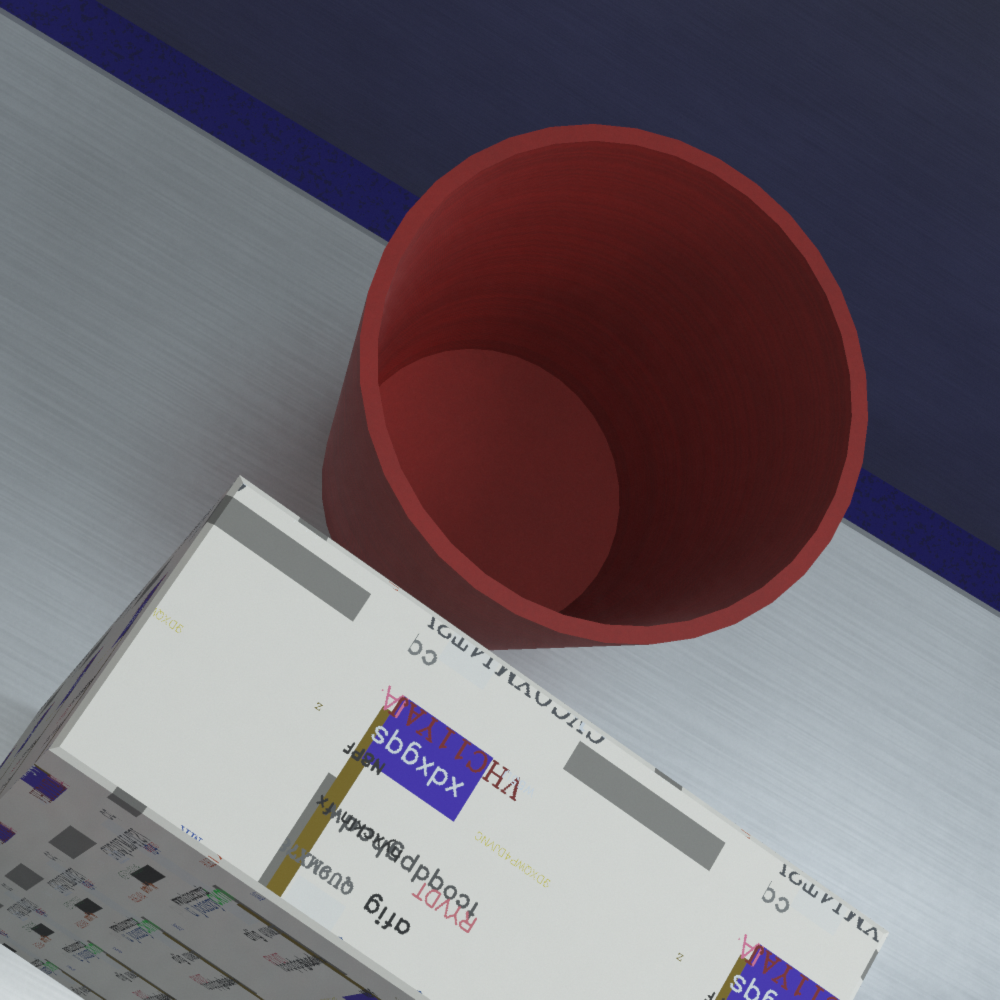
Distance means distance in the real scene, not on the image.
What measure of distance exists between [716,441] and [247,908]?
0.199 m

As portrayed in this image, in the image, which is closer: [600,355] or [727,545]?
[727,545]

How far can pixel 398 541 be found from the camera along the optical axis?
425 mm

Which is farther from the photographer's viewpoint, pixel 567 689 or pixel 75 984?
pixel 567 689

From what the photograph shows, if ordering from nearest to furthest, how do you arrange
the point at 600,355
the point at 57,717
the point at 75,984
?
the point at 57,717
the point at 75,984
the point at 600,355

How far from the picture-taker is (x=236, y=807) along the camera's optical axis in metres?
0.284

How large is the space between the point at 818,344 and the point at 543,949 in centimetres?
17.7

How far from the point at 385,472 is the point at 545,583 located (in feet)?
0.314

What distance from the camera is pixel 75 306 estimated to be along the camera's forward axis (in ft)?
1.589

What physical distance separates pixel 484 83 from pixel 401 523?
69.0cm

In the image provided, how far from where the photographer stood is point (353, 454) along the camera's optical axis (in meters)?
0.431

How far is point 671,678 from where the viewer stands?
1.650 ft

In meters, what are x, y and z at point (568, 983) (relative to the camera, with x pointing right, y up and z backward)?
(0.008, -0.055, -0.291)

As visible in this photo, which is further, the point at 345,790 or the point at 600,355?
the point at 600,355

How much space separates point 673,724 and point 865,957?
7.85 inches

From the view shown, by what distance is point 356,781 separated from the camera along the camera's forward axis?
289 mm

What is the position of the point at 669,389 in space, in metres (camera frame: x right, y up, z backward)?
(0.032, 0.021, -0.483)

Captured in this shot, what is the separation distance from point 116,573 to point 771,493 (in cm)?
12.3

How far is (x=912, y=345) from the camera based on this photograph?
110.9 centimetres

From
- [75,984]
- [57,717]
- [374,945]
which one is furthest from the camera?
[75,984]

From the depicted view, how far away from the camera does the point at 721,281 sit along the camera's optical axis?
0.456 meters

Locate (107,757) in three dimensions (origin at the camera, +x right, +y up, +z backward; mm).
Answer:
(-43, -28, -281)

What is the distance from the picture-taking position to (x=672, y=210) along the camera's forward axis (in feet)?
1.469
